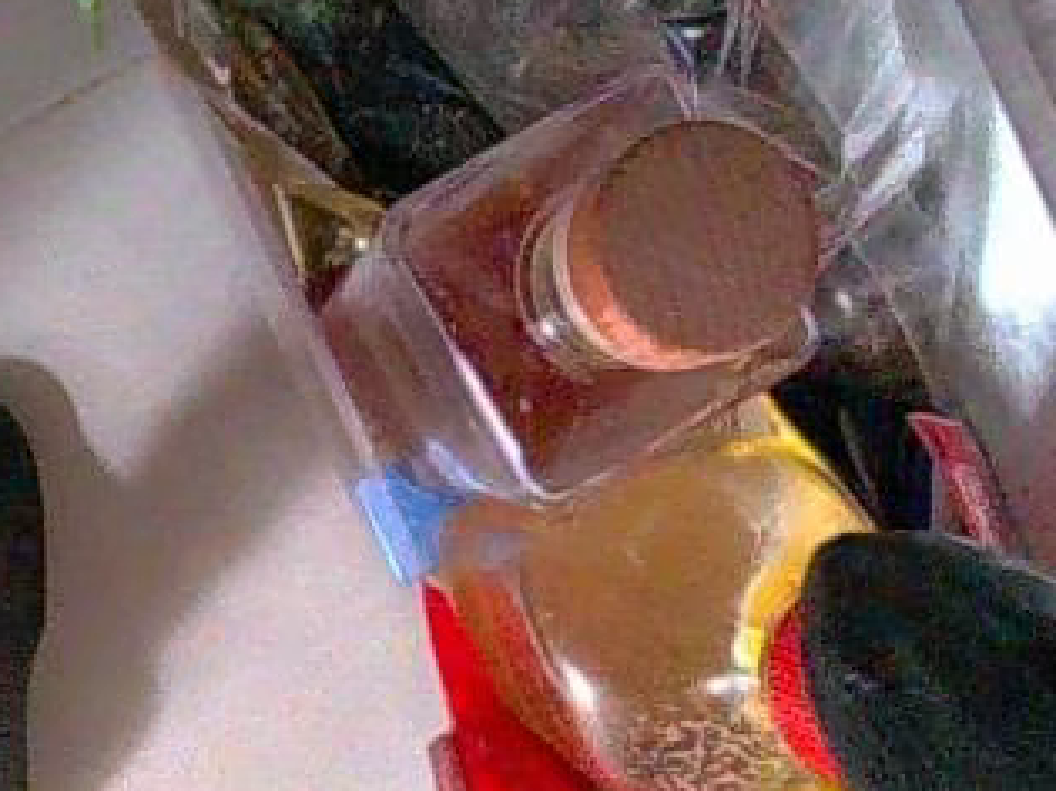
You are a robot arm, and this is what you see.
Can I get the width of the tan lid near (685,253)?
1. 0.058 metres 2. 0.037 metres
2
